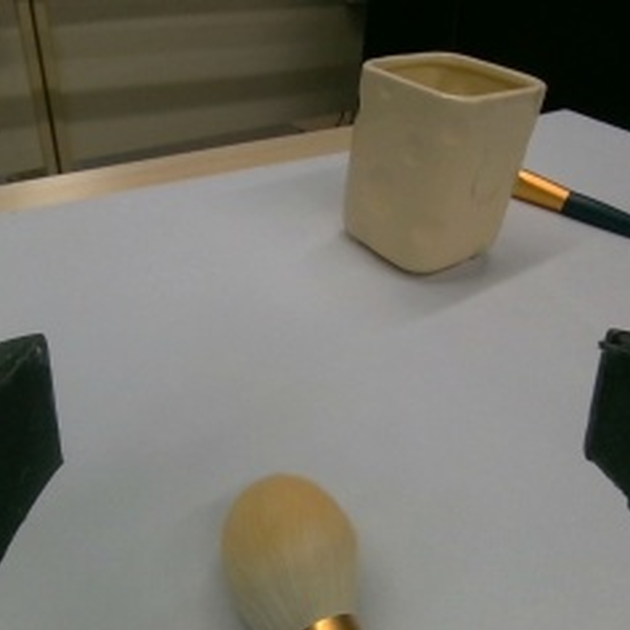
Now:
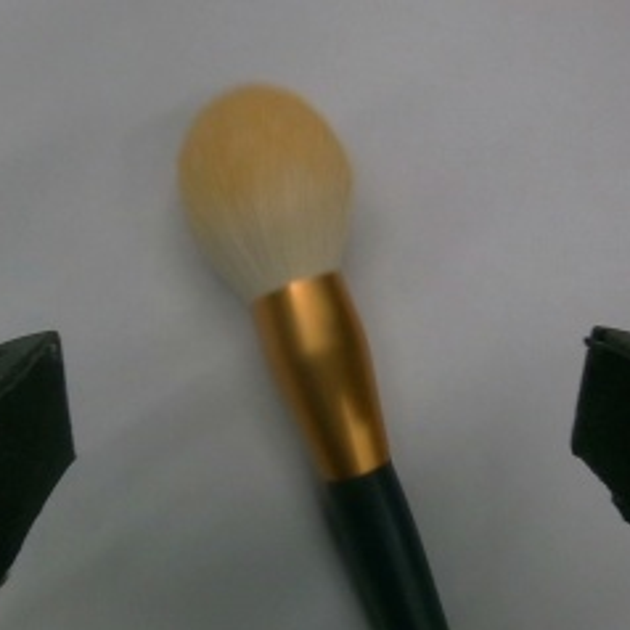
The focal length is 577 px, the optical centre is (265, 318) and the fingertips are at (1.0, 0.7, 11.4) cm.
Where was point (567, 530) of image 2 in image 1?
out of view
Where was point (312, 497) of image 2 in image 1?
out of view
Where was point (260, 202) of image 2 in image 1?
[287, 550]
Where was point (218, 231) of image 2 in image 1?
[252, 580]
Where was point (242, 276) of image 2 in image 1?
[274, 623]
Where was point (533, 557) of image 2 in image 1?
out of view
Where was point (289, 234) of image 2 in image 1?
[310, 576]
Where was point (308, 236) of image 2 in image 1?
[326, 580]
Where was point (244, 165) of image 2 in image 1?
[275, 525]
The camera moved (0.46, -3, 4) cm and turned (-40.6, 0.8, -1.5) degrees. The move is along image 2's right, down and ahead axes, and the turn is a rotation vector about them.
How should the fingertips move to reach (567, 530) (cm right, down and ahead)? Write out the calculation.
In image 1: out of view, so can't triangulate
Depth by eye ≈ 15.7 cm
Right of the camera = (x - centre x) * depth / focal length = (567 - 265) * 15.7 / 577 = 8.2 cm
Down from the camera = (y - centre y) * depth / focal length = (530 - 318) * 15.7 / 577 = 5.8 cm
From the fingertips = (right, down, depth) - fingertips = (8.2, 5.8, 15.7) - (1.0, 0.7, 11.4) = (7.2, 5.1, 4.3) cm
Would the fingertips close on that exact spot? no
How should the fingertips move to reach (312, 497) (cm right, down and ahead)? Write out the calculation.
In image 1: out of view, so can't triangulate
Depth by eye ≈ 15.3 cm
Right of the camera = (x - centre x) * depth / focal length = (312 - 265) * 15.3 / 577 = 1.2 cm
Down from the camera = (y - centre y) * depth / focal length = (497 - 318) * 15.3 / 577 = 4.7 cm
From the fingertips = (right, down, depth) - fingertips = (1.2, 4.7, 15.3) - (1.0, 0.7, 11.4) = (0.2, 4.0, 3.9) cm
Would the fingertips close on that exact spot? no
